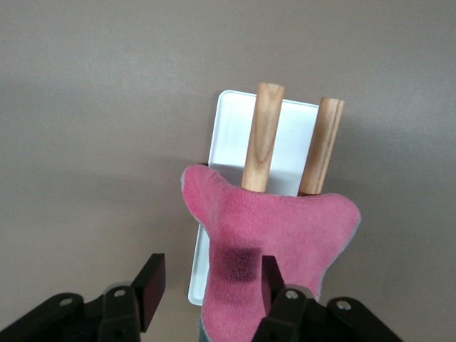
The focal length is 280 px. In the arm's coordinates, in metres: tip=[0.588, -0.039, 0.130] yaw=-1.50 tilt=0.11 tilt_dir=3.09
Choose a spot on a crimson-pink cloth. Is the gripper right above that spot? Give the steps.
Crimson-pink cloth: pixel (271, 227)
Where the gripper would land: (213, 273)
Error right in the picture ≈ 0.035 m
Error up in the picture ≈ 0.028 m
Picture right, in the arm's axes = (cos(yaw), sin(yaw)) = (cos(-1.50), sin(-1.50)) = (0.071, -0.997)
Picture up, in the arm's axes = (-sin(yaw), cos(yaw)) = (0.997, 0.071)
Move = error right × picture right + error up × picture up = 0.035 × (0.071, -0.997) + 0.028 × (0.997, 0.071) = (0.030, -0.033) m
New position = tip + move = (0.588, -0.039) + (0.030, -0.033) = (0.618, -0.072) m
Length of the move = √(0.030² + (-0.033)²) = 0.045 m
Lined up (within 0.02 m)? 0.045 ≥ 0.02, so no
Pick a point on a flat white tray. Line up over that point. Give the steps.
Flat white tray: pixel (232, 121)
Where the gripper would land: (213, 273)
Error right in the picture ≈ 0.012 m
Error up in the picture ≈ 0.089 m
Picture right, in the arm's axes = (cos(yaw), sin(yaw)) = (cos(-1.50), sin(-1.50)) = (0.071, -0.997)
Picture up, in the arm's axes = (-sin(yaw), cos(yaw)) = (0.997, 0.071)
Move = error right × picture right + error up × picture up = 0.012 × (0.071, -0.997) + 0.089 × (0.997, 0.071) = (0.090, -0.006) m
New position = tip + move = (0.588, -0.039) + (0.090, -0.006) = (0.678, -0.045) m
Length of the move = √(0.090² + (-0.006)²) = 0.090 m
Lined up to begin with (within 0.02 m)? 0.090 ≥ 0.02, so no
